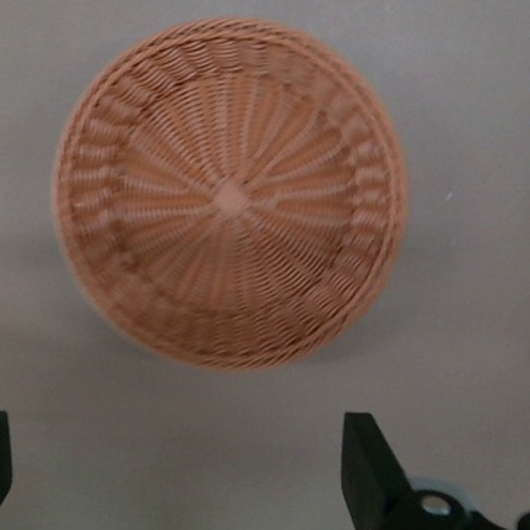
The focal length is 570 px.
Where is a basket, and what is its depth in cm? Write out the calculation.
Position in the image: (229, 180)
Edge pixels: (146, 41), (316, 347)
Size in the image = √((316 − 146)² + (347 − 41)²) = 350 px
Real size ≈ 29.0 cm
Depth = focal length × real size / size in the image = 570 × 29.0 / 350 = 47.2 cm
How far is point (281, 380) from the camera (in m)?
0.55
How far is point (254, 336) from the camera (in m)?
0.51
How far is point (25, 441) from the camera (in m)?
0.59
